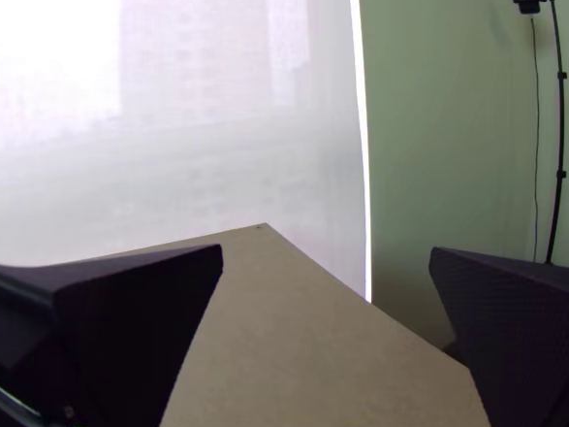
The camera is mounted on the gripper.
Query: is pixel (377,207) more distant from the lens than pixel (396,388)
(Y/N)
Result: Y
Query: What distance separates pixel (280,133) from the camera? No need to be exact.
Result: 63 centimeters
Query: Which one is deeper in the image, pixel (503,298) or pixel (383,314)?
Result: pixel (383,314)
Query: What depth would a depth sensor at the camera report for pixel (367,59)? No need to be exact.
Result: 66 centimeters
